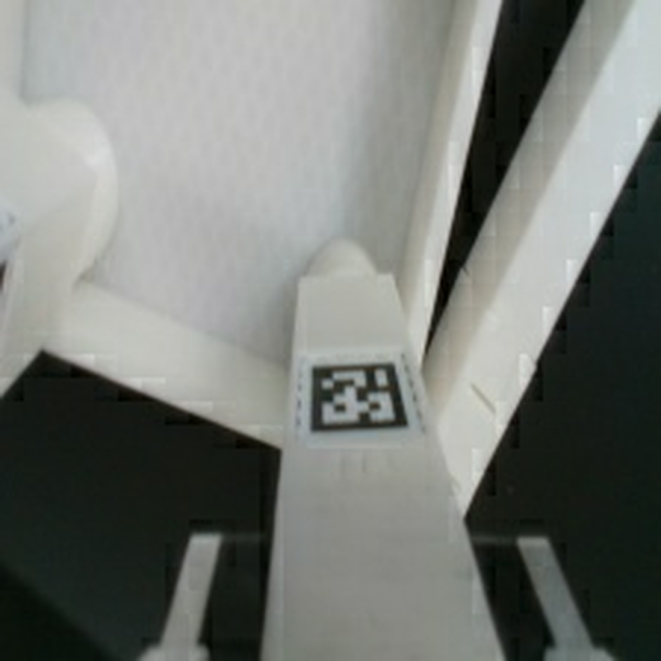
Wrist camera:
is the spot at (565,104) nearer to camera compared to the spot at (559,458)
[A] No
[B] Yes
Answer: [B] Yes
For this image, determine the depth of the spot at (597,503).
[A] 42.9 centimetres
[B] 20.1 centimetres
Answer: [B] 20.1 centimetres
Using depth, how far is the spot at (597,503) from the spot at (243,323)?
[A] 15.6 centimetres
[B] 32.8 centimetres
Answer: [A] 15.6 centimetres
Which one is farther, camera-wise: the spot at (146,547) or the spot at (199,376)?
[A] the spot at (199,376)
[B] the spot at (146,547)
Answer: [B] the spot at (146,547)
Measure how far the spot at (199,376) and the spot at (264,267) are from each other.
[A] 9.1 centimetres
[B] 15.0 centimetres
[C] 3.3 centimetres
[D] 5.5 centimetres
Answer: [C] 3.3 centimetres
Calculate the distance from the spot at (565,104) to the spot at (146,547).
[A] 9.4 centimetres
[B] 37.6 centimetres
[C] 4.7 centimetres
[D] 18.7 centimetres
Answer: [D] 18.7 centimetres
